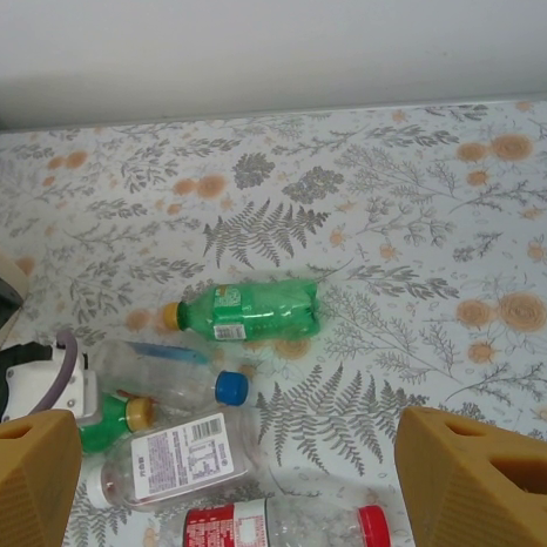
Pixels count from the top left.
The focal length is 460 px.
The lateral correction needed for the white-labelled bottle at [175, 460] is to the left.
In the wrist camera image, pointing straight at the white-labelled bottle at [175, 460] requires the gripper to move down.
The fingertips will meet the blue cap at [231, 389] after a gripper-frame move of 3 millimetres to the left, 219 millimetres down and 262 millimetres forward.
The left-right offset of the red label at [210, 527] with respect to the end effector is 19 millimetres to the left.
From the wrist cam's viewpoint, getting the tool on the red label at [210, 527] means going down.
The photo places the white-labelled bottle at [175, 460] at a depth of 409 millimetres.
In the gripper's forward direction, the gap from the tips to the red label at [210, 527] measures 156 millimetres.
